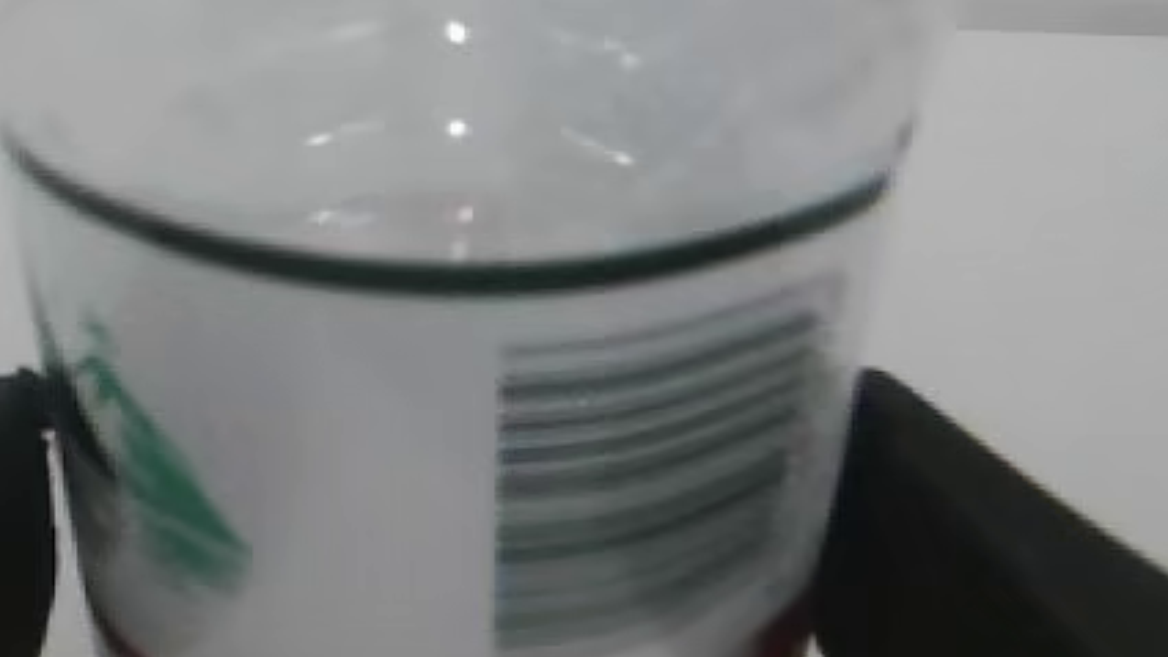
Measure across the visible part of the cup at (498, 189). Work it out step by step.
Real size ≈ 17.6 cm
Endpoints: (15, 189), (886, 189)
Size in the image = 886 - 15 = 871 px
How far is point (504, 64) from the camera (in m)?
0.30
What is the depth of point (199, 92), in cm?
29.8
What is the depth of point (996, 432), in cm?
22.8
